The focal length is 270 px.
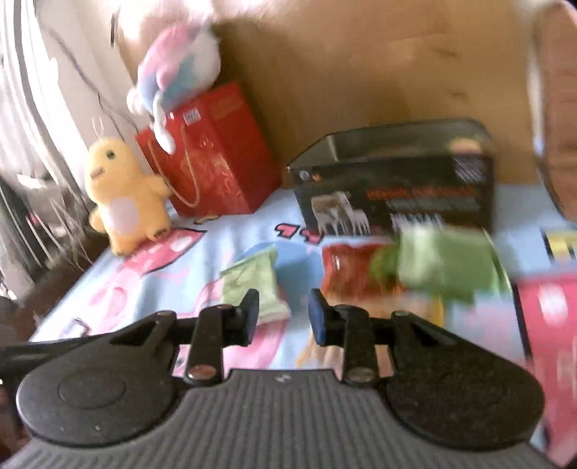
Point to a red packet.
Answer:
[346, 269]

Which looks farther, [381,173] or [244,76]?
[244,76]

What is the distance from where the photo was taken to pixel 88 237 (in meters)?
0.65

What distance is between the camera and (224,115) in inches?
14.28

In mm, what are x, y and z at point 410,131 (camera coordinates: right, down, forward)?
(156, -125, 285)

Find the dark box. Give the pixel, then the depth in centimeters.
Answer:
(397, 188), 21.4 centimeters

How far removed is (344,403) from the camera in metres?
0.05

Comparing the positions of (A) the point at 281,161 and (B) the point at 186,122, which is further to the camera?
(A) the point at 281,161

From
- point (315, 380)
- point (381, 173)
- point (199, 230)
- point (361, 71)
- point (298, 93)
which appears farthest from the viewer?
point (199, 230)

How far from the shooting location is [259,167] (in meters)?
0.42

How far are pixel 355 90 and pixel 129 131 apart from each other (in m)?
0.61

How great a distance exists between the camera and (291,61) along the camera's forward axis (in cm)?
30.0

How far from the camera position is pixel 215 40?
1.075 ft

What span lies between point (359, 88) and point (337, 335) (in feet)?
0.97

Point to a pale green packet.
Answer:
[254, 283]

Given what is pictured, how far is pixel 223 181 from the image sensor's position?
1.303 feet

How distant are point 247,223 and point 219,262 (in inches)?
3.23

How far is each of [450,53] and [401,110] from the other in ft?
0.32

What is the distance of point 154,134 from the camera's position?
39.5 centimetres

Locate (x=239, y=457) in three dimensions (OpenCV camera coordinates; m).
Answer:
(-0.007, 0.038, 0.034)
